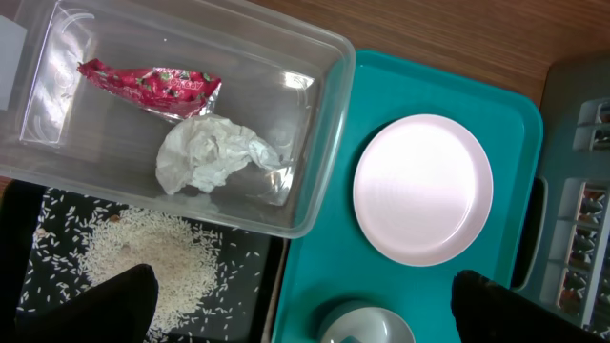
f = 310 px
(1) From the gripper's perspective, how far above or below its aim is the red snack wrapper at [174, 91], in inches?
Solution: 0.2 inches up
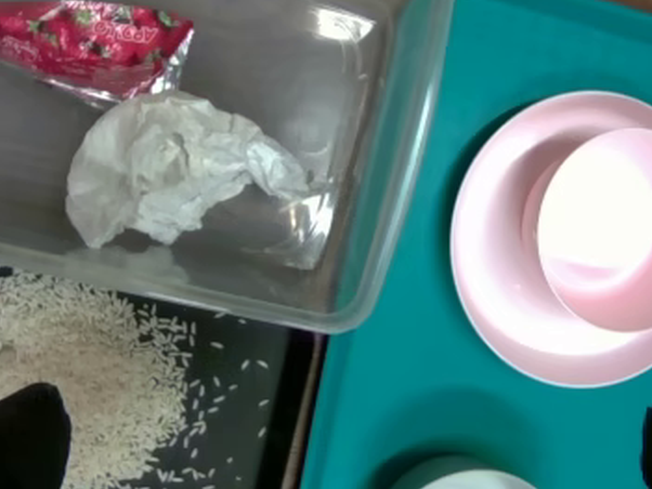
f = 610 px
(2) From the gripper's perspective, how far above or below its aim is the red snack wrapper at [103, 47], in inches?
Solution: 0.2 inches up
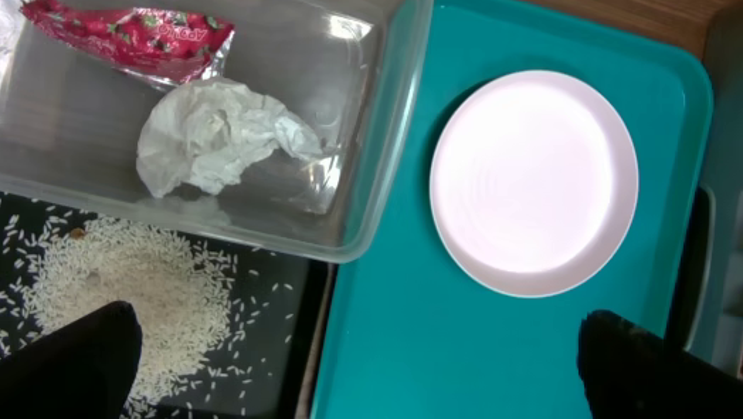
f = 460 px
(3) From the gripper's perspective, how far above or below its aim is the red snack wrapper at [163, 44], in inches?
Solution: 0.2 inches up
